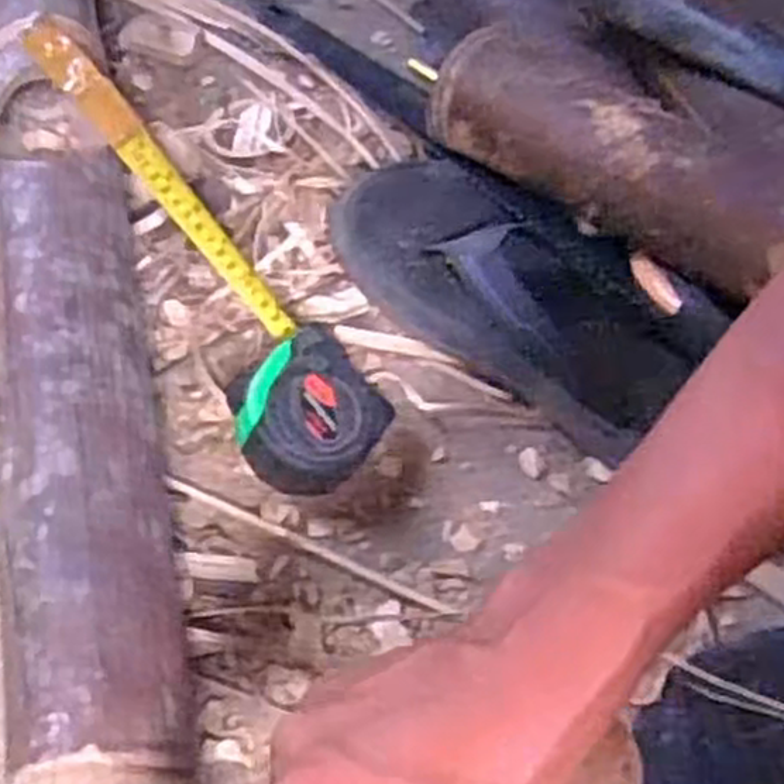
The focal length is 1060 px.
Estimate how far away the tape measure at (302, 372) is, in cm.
61.9
